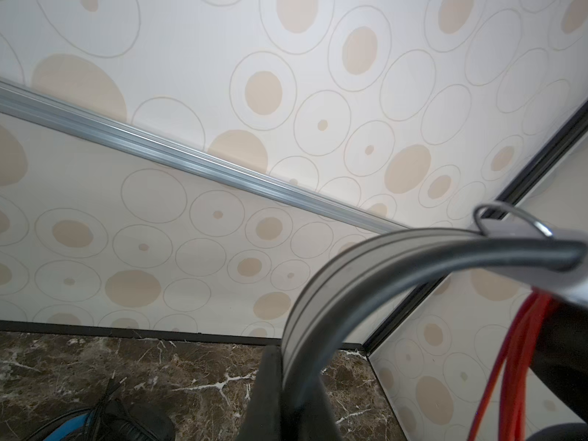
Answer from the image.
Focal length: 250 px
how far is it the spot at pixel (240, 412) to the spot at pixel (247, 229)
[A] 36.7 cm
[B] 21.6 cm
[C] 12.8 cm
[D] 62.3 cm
[A] 36.7 cm
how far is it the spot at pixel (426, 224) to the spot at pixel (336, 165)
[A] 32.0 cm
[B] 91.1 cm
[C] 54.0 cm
[A] 32.0 cm
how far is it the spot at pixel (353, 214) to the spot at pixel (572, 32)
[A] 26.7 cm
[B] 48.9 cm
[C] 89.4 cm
[B] 48.9 cm
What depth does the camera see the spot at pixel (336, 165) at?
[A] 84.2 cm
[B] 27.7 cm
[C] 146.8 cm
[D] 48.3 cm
[D] 48.3 cm
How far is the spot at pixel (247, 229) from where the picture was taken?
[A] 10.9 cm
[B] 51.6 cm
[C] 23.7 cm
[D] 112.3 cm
[B] 51.6 cm
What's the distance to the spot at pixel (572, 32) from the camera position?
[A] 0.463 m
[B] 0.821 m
[A] 0.463 m
